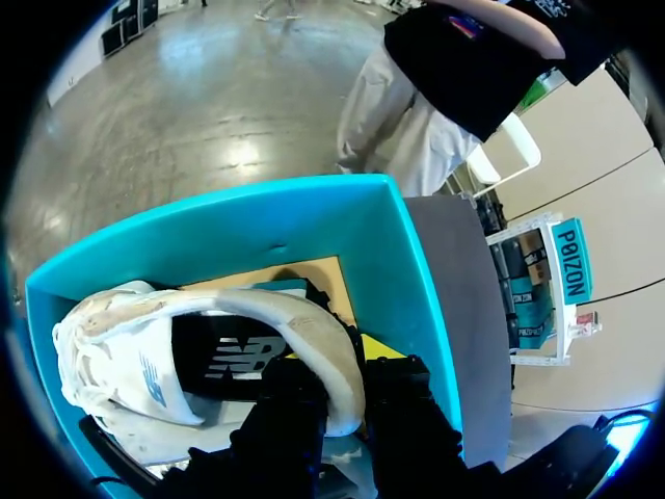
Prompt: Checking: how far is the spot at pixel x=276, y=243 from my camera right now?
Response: Somewhere near 17.9 cm.

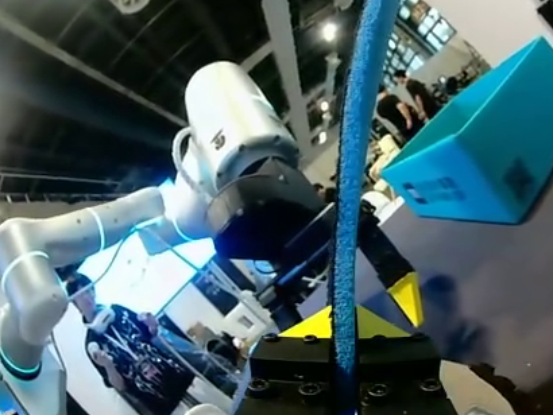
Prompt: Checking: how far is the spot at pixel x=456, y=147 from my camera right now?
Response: Somewhere near 26.9 cm.

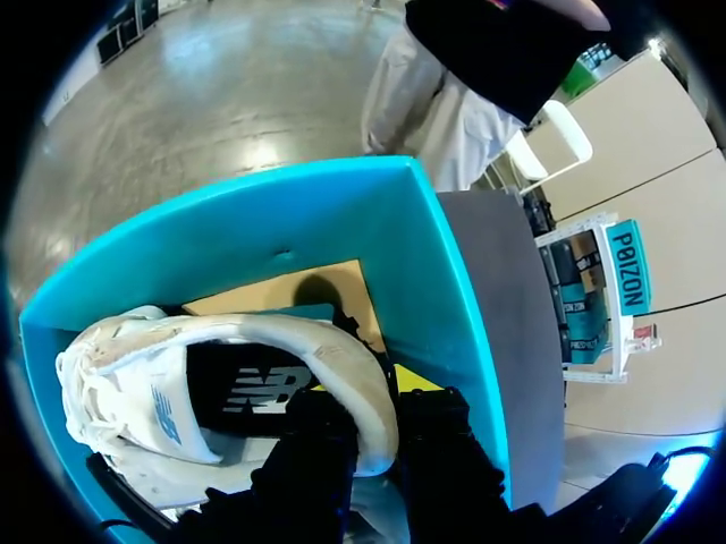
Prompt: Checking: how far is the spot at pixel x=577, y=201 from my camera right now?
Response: Somewhere near 131.5 cm.

